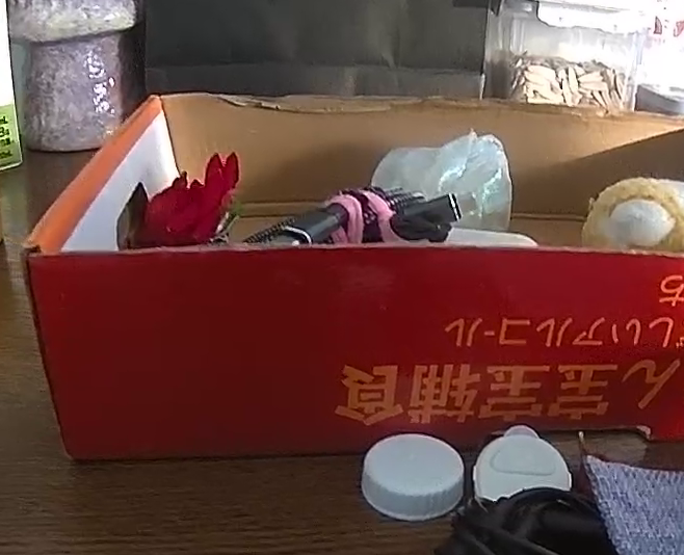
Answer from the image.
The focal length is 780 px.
between the surface at <676, 162> and the red cardboard box located at <501, 357> which is further from camera
surface at <676, 162>
How far away from the viewer does the surface at <36, 269> sit, in centimetres? Leave out the unit.
20.3
What's the z-distance of the yellow plush toy located at <677, 222> from the camera, in centimetres? Leave out the unit.
30.5
What's the range from the camera to the surface at <680, 6>, in centimetres? Leave out the unit.
61.5
Straight-line distance, the red cardboard box located at <501, 357> to the yellow plush toy located at <677, 222>, in centimetres? Leave out the unit.
13.2
Find the distance between the surface at <560, 259> and the camera. (Unit: centimetres) Leave out the unit.
21.0
Say the depth of the surface at <268, 237>. (Unit: centimetres) Leave out the unit.
26.5
